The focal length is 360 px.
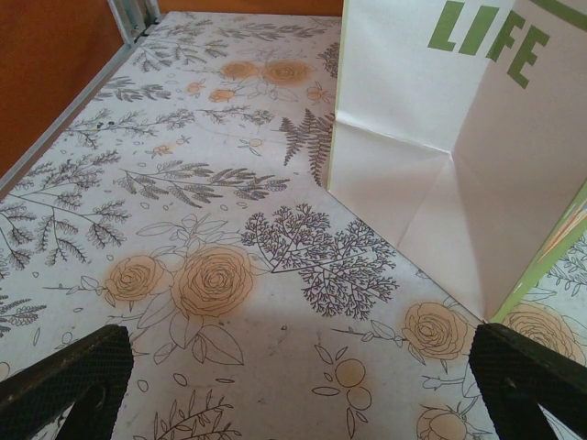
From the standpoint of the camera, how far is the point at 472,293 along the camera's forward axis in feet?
0.529

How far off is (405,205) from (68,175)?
0.208 m

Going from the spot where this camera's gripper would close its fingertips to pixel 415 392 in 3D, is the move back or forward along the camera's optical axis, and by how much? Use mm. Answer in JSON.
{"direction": "forward", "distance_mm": 47}

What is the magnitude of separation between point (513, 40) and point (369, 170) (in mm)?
81

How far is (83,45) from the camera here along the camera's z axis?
14.35 inches

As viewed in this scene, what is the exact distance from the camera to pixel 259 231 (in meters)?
0.195

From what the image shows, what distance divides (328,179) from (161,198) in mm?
99

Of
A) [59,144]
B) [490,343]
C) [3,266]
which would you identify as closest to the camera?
[490,343]

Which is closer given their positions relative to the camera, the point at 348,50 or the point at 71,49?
the point at 348,50

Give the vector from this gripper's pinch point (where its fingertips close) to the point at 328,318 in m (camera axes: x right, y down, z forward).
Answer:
(0.014, 0.012, 0.068)

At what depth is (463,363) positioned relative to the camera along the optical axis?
14.7 centimetres

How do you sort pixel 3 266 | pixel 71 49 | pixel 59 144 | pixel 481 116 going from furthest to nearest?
pixel 71 49 → pixel 59 144 → pixel 3 266 → pixel 481 116

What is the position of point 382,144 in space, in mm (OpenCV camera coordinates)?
(41, -35, 165)

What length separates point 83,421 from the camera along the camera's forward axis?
80mm

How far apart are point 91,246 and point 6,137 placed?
7.22 inches

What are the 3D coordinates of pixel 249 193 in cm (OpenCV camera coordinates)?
(-2.7, -1.5, 21.3)

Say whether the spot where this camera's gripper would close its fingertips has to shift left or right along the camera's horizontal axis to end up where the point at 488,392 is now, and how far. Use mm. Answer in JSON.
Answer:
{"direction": "right", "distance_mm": 46}

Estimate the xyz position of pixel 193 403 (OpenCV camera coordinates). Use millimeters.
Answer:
(-40, 74, 143)

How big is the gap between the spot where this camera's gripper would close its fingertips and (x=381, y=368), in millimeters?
70

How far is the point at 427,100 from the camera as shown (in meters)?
0.141

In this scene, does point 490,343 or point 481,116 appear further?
point 481,116

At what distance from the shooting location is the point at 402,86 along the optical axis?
142 mm

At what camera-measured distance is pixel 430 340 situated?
0.155 m

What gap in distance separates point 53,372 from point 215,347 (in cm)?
9.4

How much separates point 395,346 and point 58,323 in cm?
15.5

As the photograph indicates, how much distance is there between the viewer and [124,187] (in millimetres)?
220
